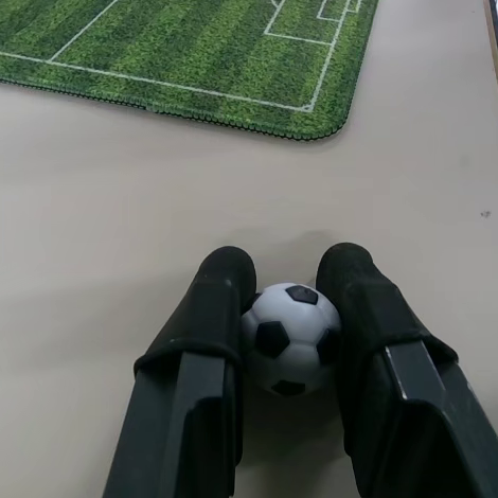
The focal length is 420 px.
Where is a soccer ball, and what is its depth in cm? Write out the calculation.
Position in the image: (291, 337)
Opposite edges: (291, 283), (291, 395)
Size in pixels = 395 - 283 = 112 px
True size ~ 2.2 cm
Depth = focal length * true size / size in pixels = 420 * 2.2 / 112 = 8.3 cm
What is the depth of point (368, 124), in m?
0.144
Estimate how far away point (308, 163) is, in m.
0.134
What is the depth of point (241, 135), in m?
0.143
